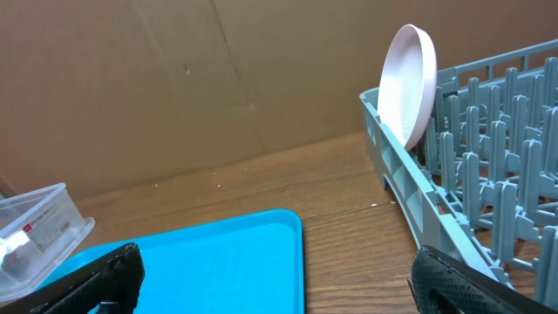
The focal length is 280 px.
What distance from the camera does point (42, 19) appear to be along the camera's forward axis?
561 mm

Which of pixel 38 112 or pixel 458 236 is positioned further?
pixel 38 112

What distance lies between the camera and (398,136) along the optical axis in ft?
1.35

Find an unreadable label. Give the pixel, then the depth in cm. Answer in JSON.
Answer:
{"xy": [37, 228], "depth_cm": 48.2}

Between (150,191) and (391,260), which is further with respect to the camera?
(150,191)

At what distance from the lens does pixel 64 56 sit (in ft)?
1.94

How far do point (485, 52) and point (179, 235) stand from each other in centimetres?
63.5

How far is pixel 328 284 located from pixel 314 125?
37.5cm

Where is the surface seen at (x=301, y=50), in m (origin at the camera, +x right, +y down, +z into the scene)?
(0.048, -0.205, 0.547)

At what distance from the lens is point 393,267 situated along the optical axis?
29.5 cm

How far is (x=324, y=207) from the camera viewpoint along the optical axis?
16.52 inches

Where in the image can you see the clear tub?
[53, 208]

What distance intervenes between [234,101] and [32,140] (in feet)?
1.76

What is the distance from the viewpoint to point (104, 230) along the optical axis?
565 millimetres

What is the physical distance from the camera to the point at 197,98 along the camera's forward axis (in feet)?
2.00

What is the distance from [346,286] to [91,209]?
0.65 meters

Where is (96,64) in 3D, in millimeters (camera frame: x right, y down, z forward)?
(-383, -193, 595)

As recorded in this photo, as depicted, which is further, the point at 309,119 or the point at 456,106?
the point at 309,119

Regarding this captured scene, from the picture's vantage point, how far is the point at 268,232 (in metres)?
0.40

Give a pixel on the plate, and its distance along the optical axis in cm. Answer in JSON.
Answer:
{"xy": [410, 83], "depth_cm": 41.6}
